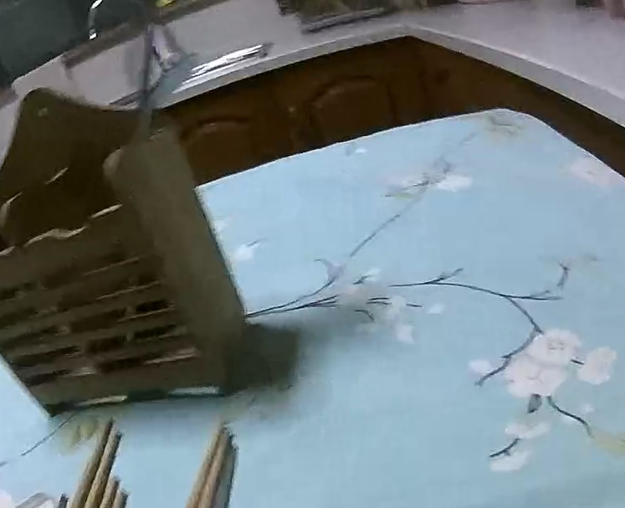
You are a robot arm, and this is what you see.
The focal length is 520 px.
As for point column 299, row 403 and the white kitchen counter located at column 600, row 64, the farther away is the white kitchen counter located at column 600, row 64.
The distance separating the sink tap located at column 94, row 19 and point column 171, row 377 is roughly 60.5 inches.
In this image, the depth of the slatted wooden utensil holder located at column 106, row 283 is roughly 9.3 inches.
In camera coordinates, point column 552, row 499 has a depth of 6.3 inches.
